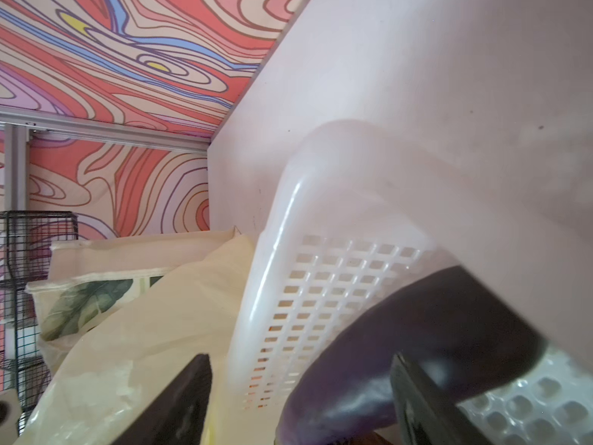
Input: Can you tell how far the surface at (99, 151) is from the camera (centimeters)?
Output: approximately 61.8 cm
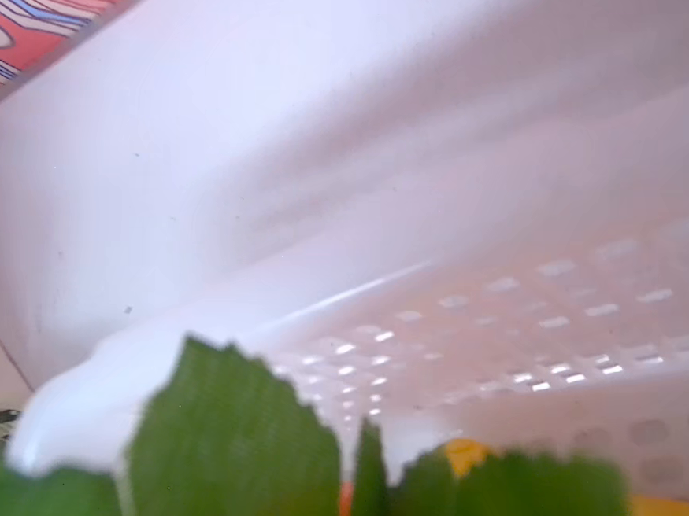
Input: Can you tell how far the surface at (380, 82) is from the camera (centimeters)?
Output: approximately 23.6 cm
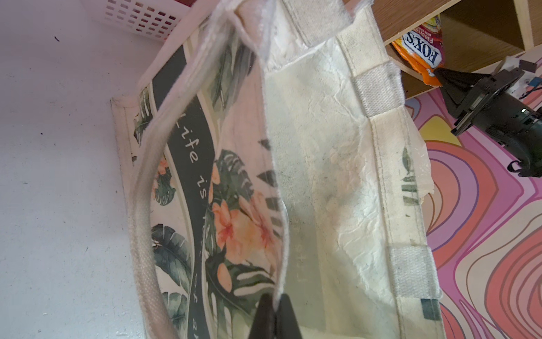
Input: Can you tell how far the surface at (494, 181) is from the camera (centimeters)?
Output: approximately 53.2 cm
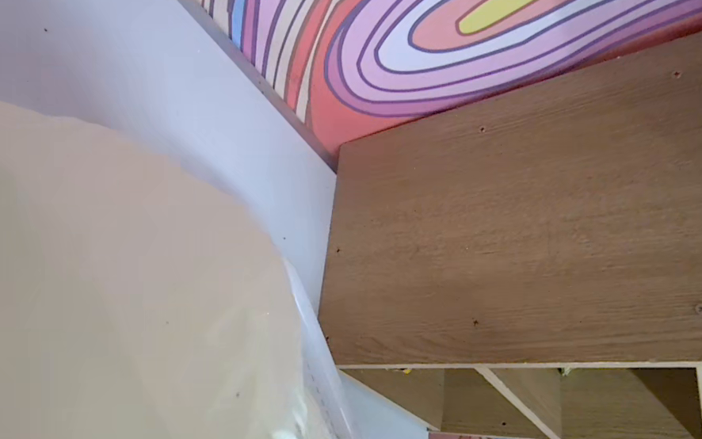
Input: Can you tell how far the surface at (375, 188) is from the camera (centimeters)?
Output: approximately 61.8 cm
